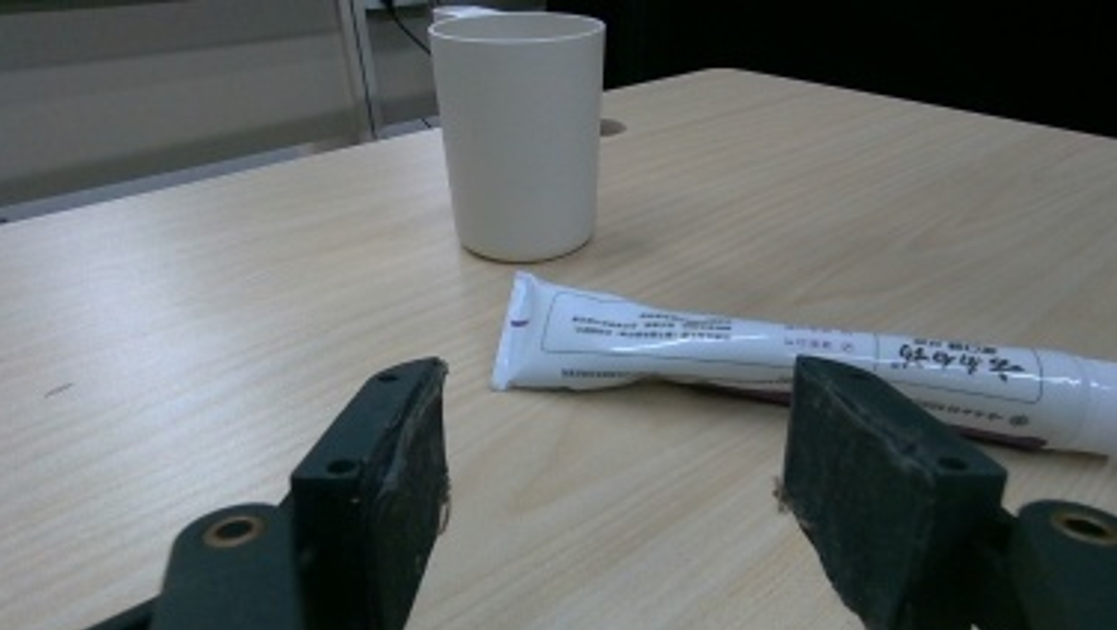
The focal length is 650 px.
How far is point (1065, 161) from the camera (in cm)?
40.8
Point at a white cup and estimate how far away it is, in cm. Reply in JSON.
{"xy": [518, 60], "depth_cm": 24.6}
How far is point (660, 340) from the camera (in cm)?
20.5
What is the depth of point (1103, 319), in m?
0.26
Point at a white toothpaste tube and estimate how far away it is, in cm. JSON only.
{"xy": [1023, 396], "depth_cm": 18.2}
